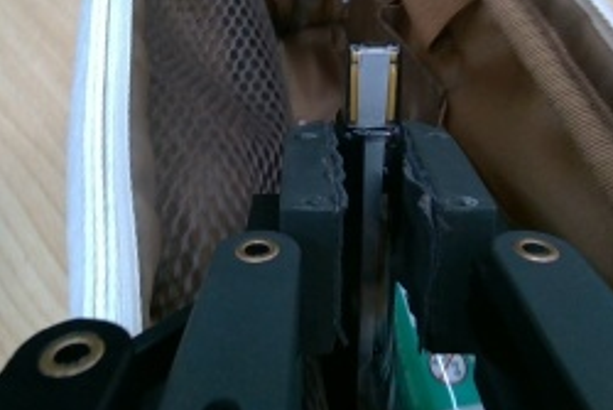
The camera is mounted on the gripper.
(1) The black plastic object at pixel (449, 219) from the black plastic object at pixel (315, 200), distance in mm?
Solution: about 24 mm
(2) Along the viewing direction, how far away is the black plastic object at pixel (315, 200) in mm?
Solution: about 96 mm
